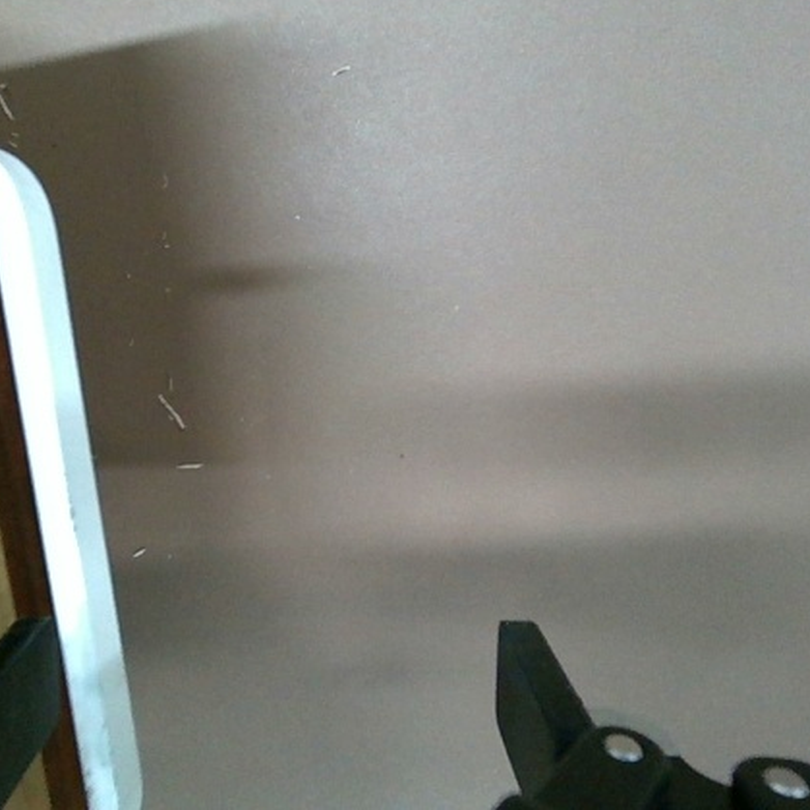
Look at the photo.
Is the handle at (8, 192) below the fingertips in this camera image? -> No.
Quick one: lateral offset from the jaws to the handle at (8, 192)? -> Something like 0.050 m left.
